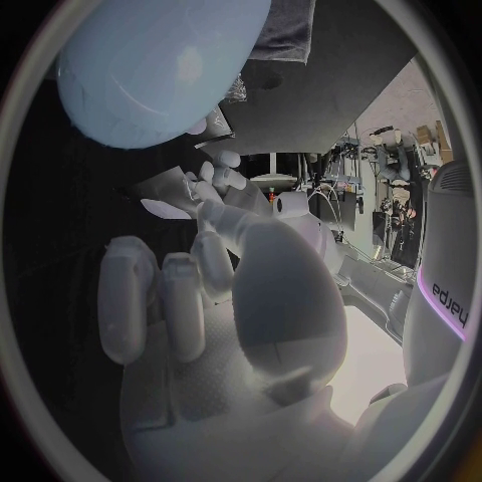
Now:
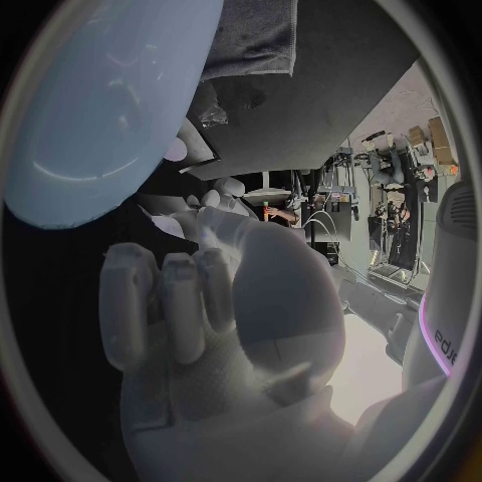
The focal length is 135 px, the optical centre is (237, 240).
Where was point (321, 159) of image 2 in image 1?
[328, 143]
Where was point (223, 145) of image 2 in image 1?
[239, 122]
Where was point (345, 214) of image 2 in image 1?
[350, 205]
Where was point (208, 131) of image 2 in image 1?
[227, 107]
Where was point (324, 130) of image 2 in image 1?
[332, 114]
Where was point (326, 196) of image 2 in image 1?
[332, 184]
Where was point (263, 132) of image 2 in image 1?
[277, 112]
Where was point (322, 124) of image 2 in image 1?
[330, 109]
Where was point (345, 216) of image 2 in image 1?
[350, 207]
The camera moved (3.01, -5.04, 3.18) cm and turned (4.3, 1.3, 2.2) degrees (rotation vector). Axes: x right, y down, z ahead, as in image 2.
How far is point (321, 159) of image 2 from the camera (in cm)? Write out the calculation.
Match in image 1: (328, 143)
Lens distortion: too large to triangulate
Estimated depth ≈ 44.1 cm
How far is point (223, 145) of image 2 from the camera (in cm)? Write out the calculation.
Match in image 1: (239, 122)
Lens distortion: too large to triangulate
Estimated depth ≈ 38.8 cm
